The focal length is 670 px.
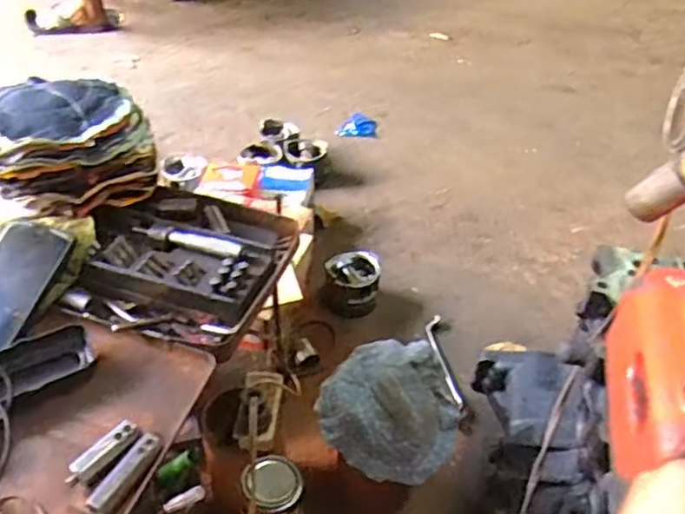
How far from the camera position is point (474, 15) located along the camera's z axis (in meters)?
2.282

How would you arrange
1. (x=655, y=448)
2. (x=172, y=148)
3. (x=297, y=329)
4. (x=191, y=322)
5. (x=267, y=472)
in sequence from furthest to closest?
1. (x=172, y=148)
2. (x=297, y=329)
3. (x=267, y=472)
4. (x=191, y=322)
5. (x=655, y=448)

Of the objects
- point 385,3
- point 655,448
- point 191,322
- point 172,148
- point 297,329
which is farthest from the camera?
point 385,3

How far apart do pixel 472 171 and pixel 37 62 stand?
4.409ft

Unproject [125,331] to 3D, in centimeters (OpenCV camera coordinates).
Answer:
(-20.0, 6.8, 60.2)

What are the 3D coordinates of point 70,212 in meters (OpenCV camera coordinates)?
(-0.290, -0.048, 0.696)

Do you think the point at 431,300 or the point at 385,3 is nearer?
the point at 431,300

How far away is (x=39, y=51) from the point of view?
6.580 ft

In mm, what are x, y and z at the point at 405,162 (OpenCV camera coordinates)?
(145, -217, 1546)

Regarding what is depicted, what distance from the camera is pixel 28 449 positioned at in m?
0.527

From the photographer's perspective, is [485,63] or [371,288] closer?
[371,288]

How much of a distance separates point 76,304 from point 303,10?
1904mm

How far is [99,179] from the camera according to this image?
68.1cm

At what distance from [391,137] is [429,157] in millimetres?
115

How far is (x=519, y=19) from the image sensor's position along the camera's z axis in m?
2.216

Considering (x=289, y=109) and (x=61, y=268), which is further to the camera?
(x=289, y=109)

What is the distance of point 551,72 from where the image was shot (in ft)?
6.828

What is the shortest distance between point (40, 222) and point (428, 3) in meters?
1.983

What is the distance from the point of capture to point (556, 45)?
2.177 metres

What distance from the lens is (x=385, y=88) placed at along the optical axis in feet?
6.101

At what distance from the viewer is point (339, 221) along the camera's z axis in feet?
4.523

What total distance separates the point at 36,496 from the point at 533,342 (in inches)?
36.29

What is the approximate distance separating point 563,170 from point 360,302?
0.780m
